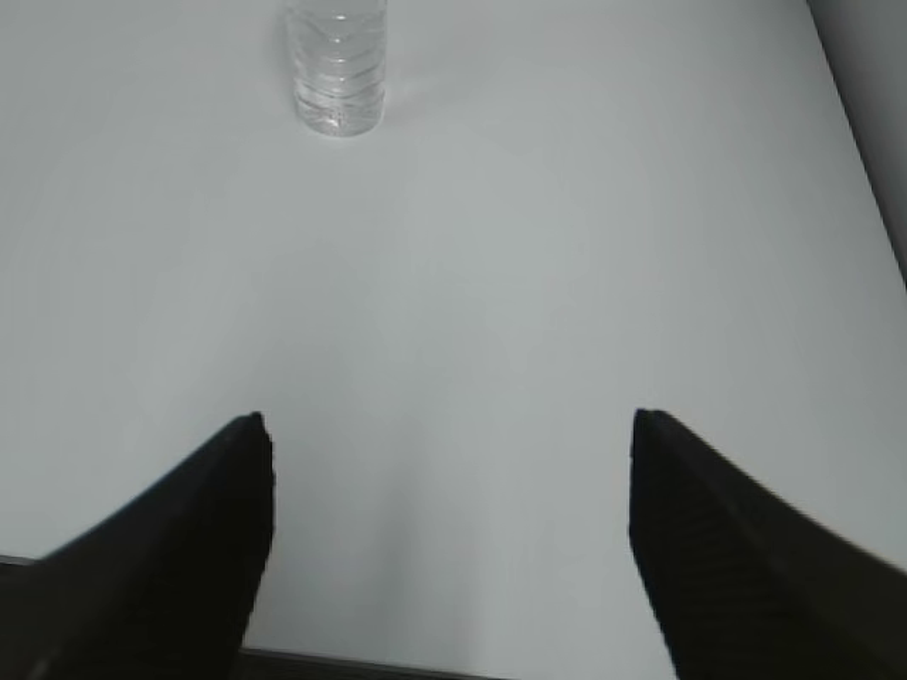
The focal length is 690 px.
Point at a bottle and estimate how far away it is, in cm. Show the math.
Position in the image: (337, 36)
Opposite edges: (294, 68), (384, 68)
Size in the image = 384 − 294 = 90 px
True size ≈ 5.8 cm
Depth = focal length × true size / size in the image = 690 × 5.8 / 90 = 44.5 cm
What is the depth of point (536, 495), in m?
0.350
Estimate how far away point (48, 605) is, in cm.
6.7
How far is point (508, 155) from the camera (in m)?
0.488
